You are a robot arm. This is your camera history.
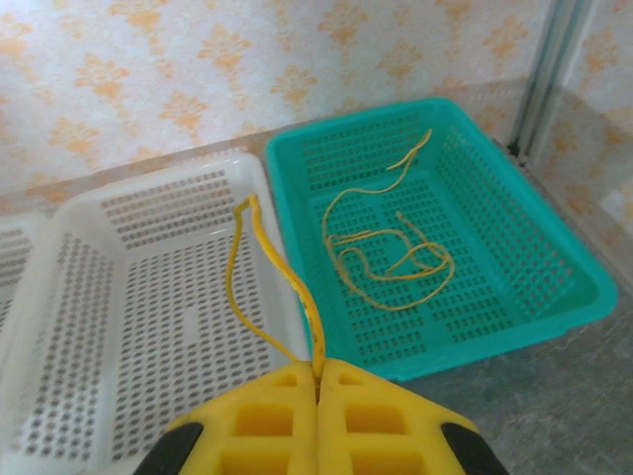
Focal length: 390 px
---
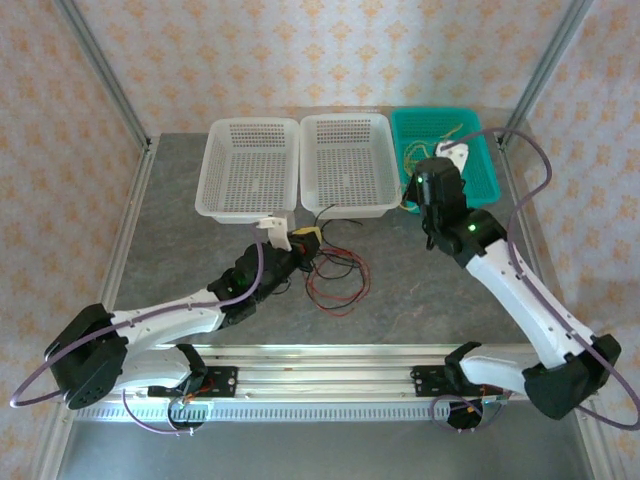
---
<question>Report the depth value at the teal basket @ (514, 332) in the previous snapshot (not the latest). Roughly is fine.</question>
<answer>31 cm from the camera.</answer>
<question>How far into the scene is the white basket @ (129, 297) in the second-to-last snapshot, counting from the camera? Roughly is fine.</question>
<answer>Approximately 50 cm.</answer>
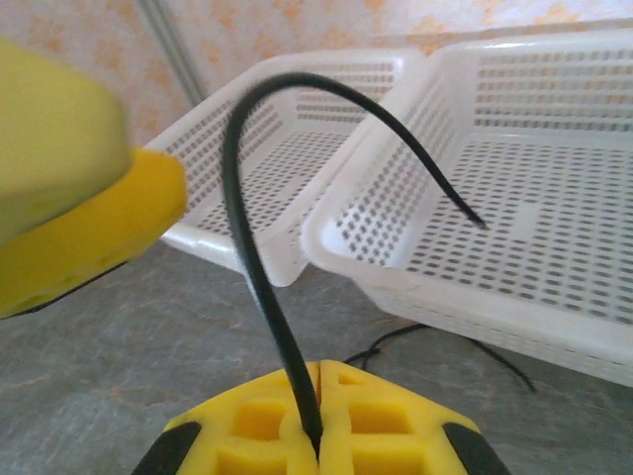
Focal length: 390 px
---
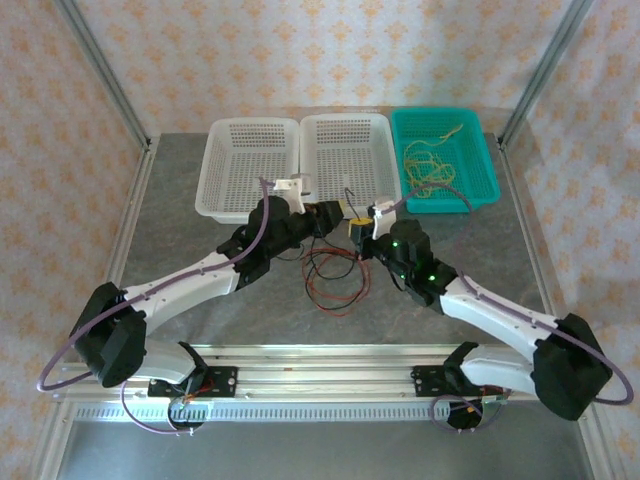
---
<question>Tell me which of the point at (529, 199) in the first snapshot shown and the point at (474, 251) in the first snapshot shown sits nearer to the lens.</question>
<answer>The point at (529, 199) in the first snapshot shown is closer to the camera.</answer>
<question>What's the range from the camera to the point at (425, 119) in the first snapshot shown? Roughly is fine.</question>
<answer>About 54 cm from the camera.</answer>
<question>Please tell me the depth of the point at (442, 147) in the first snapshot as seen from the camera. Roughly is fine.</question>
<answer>Its depth is about 54 cm.</answer>
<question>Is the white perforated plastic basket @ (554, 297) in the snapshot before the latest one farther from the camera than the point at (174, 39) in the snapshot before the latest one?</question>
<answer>no</answer>
